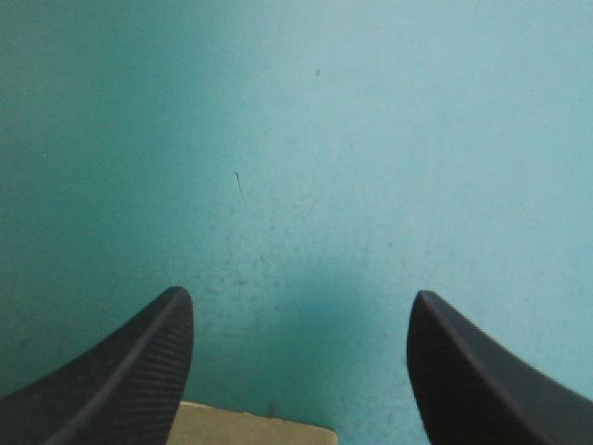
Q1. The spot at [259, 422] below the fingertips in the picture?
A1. yes

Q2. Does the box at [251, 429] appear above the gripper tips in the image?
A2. no

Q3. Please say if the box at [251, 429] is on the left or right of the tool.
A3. left

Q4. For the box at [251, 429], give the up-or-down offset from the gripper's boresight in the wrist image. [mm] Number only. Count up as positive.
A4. -147

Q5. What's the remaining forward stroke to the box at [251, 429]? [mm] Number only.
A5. 102

